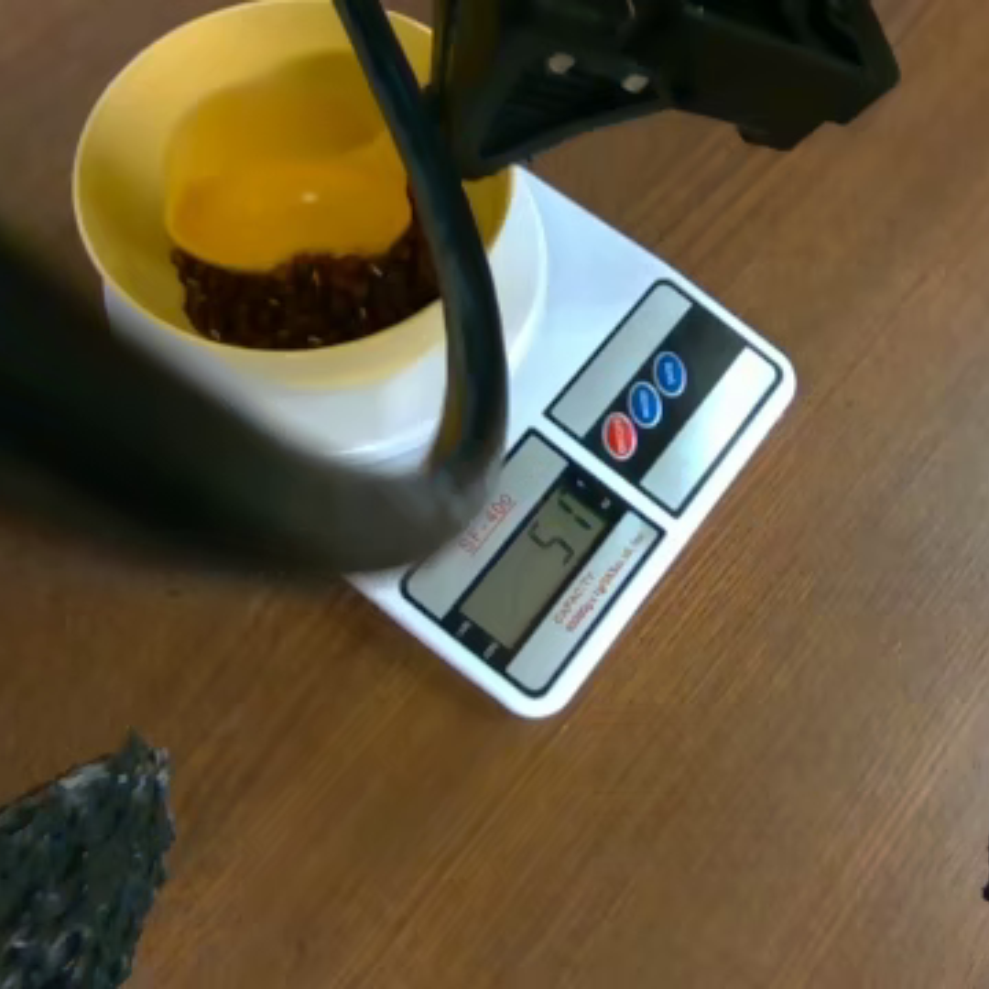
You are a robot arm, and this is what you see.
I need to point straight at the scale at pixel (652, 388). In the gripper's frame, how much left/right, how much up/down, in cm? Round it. right by 2 centimetres, down by 3 centimetres
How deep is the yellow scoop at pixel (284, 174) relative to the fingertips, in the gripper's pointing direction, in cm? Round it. 23 centimetres
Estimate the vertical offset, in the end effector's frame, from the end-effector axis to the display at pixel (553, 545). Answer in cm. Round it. down by 7 centimetres
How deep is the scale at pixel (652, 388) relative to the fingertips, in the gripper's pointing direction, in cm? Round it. 22 centimetres
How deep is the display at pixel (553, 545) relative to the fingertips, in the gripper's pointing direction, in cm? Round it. 18 centimetres
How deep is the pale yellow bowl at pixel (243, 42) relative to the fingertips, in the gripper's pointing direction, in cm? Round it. 23 centimetres
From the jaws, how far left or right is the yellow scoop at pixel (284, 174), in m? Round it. left by 0.10 metres
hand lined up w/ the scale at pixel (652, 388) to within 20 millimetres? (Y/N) N
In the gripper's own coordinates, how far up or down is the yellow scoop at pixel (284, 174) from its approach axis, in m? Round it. up by 0.04 metres
